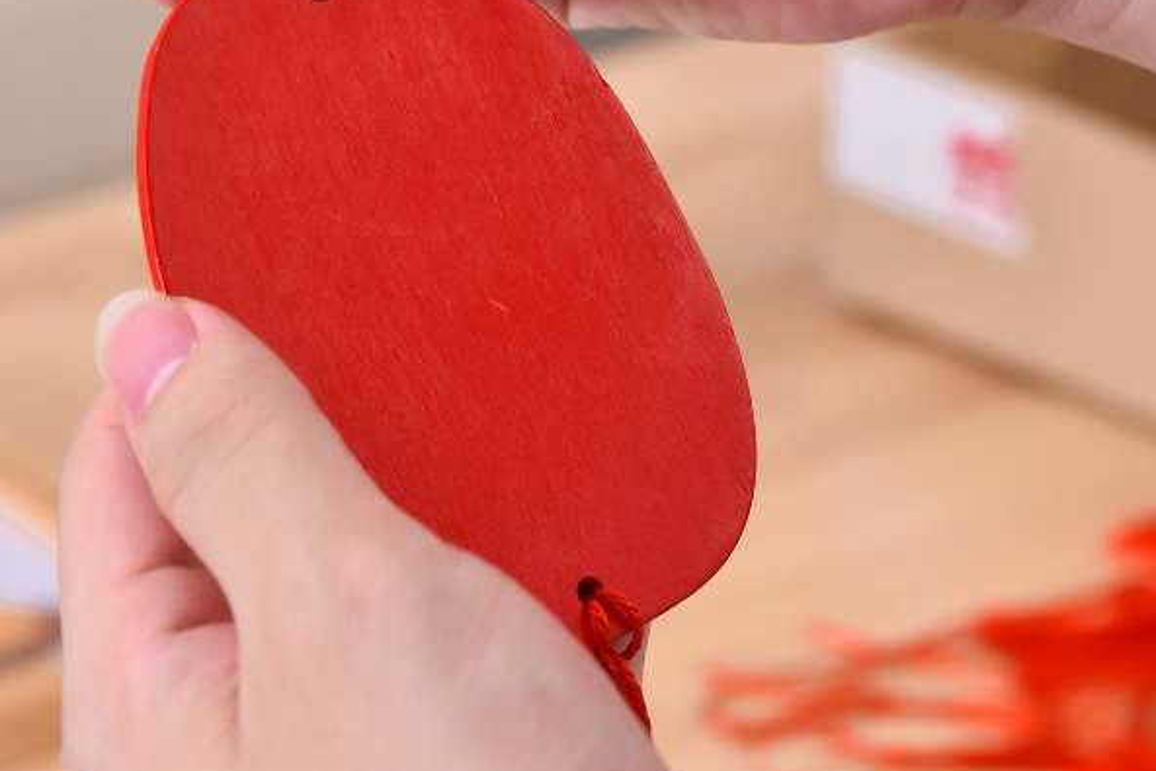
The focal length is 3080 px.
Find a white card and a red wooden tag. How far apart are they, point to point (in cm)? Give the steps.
White card: at (928, 147), depth ≈ 67.2 cm
Red wooden tag: at (455, 258), depth ≈ 34.6 cm
Gap across the image ≈ 11.2 cm
Depth gap = 67.2 - 34.6 = 32.6 cm
Straight-line distance = √(gap across the image² + depth gap²) = √(11.2² + 32.6²) = 34.5 cm
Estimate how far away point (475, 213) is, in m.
0.350
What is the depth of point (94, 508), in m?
0.337
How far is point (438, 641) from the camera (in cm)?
30.3
